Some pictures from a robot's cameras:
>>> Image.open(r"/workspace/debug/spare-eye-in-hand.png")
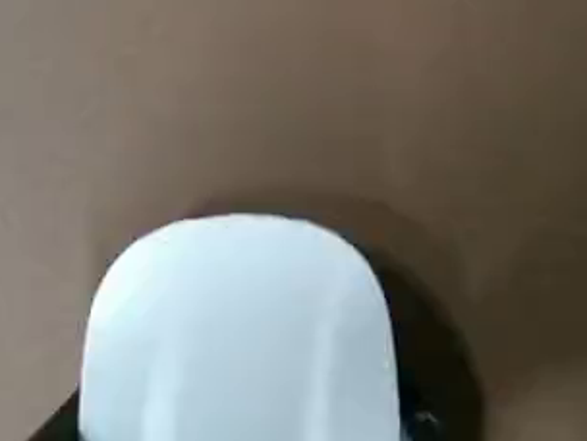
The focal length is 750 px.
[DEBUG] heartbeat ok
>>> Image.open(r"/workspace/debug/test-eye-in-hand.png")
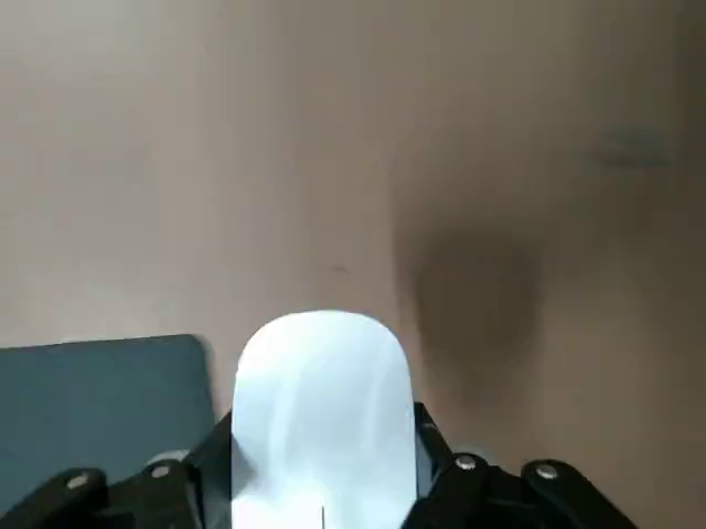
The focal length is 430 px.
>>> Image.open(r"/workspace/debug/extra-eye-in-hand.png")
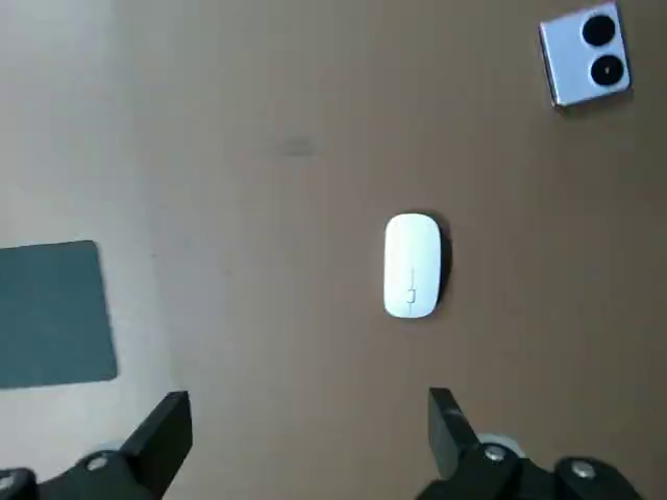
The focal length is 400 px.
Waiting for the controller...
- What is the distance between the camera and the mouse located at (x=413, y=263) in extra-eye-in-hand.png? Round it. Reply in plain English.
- The distance from the camera to the mouse located at (x=413, y=263) in extra-eye-in-hand.png comes out to 42 centimetres.
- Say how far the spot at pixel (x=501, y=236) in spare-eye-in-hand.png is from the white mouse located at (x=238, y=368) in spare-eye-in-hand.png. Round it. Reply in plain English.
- The spot at pixel (x=501, y=236) in spare-eye-in-hand.png and the white mouse located at (x=238, y=368) in spare-eye-in-hand.png are 6 centimetres apart.
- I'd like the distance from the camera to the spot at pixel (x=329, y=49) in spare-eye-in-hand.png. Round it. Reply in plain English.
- The spot at pixel (x=329, y=49) in spare-eye-in-hand.png has a depth from the camera of 14 centimetres.
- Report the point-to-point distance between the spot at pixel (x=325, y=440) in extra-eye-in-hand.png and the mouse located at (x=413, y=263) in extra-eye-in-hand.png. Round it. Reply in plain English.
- The vector from the spot at pixel (x=325, y=440) in extra-eye-in-hand.png to the mouse located at (x=413, y=263) in extra-eye-in-hand.png has a length of 23 centimetres.
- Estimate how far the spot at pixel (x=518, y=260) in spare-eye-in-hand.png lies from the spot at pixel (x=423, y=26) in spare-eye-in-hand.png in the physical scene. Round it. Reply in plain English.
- The segment joining the spot at pixel (x=423, y=26) in spare-eye-in-hand.png and the spot at pixel (x=518, y=260) in spare-eye-in-hand.png has a length of 5 centimetres.
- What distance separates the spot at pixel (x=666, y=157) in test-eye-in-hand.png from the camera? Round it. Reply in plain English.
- The range from the camera to the spot at pixel (x=666, y=157) in test-eye-in-hand.png is 21 centimetres.
